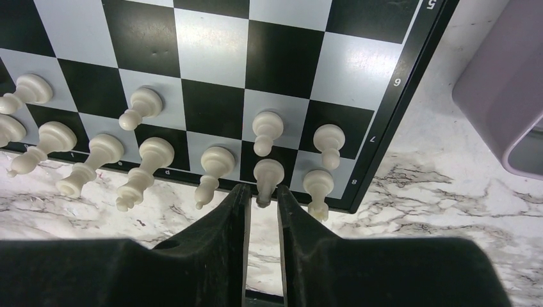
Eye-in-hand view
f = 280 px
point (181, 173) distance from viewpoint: 0.178 metres.
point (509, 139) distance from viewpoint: 0.098 metres.
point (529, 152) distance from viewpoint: 0.118 metres.
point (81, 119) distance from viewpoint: 0.159 metres.
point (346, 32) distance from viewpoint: 0.112 metres.
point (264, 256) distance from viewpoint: 0.262 metres.
